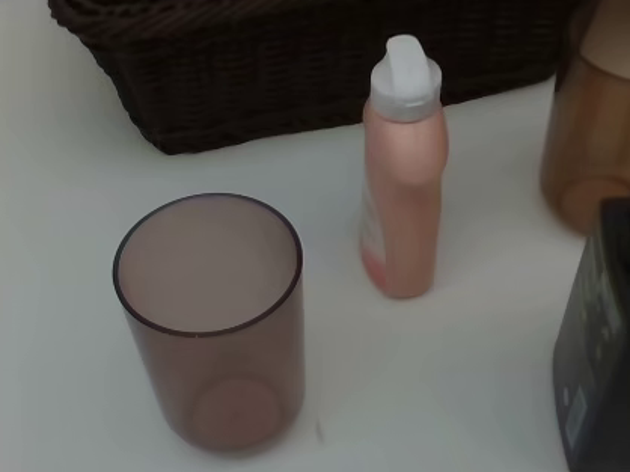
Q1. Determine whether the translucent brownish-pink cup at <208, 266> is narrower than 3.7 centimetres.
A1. no

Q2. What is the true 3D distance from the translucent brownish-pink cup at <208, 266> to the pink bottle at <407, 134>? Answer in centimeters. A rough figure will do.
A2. ~10 centimetres

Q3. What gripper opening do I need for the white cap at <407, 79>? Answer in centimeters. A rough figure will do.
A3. ~3 centimetres

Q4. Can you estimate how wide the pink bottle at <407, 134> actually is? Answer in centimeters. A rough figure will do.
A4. ~3 centimetres

